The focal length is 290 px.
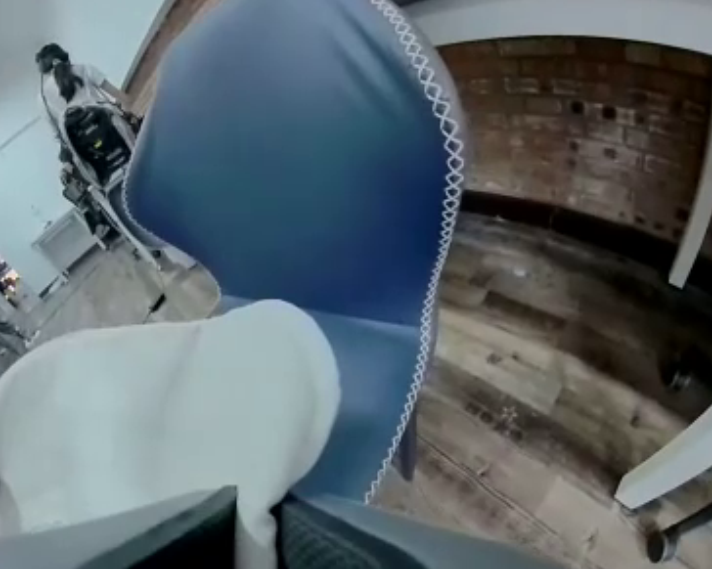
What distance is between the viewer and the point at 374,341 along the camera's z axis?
1.164 ft

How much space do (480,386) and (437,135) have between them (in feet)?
2.26

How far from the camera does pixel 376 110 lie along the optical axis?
23.0 centimetres

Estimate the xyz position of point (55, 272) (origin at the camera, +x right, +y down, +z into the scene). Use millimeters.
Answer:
(-4259, -403, 2924)

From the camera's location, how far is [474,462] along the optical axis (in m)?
0.60

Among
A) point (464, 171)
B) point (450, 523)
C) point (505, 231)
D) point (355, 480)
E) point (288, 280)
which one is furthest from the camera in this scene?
point (505, 231)

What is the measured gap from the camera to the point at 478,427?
662 millimetres

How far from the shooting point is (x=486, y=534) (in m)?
0.49

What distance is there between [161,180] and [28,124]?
4.87 m

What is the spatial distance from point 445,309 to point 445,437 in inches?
15.78

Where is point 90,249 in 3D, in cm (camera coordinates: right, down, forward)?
(-379.2, -72.2, 327.7)

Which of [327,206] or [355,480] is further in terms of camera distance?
[327,206]

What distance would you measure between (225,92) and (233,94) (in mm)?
13

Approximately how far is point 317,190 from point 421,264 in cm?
12.2

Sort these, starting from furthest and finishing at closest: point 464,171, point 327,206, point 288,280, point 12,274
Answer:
point 12,274, point 288,280, point 327,206, point 464,171

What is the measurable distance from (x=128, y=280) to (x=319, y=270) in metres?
2.38

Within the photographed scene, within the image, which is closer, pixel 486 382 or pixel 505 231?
pixel 486 382

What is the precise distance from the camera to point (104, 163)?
117.6 cm

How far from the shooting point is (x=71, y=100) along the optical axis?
891 millimetres

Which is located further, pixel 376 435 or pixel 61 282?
pixel 61 282

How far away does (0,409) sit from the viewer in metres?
0.11

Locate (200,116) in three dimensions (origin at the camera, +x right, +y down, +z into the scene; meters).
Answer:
(-0.170, -0.214, 0.313)

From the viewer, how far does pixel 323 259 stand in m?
0.34
